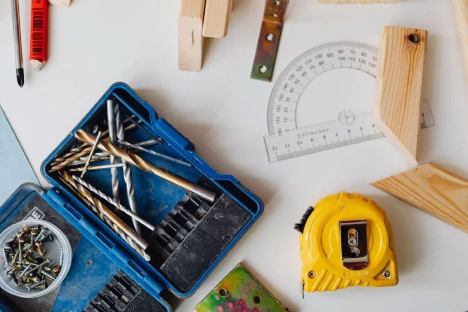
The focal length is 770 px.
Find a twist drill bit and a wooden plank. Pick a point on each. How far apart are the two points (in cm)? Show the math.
Twist drill bit: pixel (146, 166), depth ≈ 57.8 cm
Wooden plank: pixel (401, 85), depth ≈ 57.7 cm
Difference across the image ≈ 20.2 cm
Depth difference = 57.8 − 57.7 = 0.1 cm
Total distance = √(difference across the image² + depth difference²) = √(20.2² + 0.1²) = 20.2 cm
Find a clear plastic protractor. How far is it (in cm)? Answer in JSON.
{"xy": [311, 71], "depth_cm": 59.6}
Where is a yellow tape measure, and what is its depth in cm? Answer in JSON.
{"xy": [346, 245], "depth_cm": 56.5}
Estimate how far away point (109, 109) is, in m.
0.577
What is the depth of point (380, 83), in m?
0.581
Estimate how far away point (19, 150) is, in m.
0.605
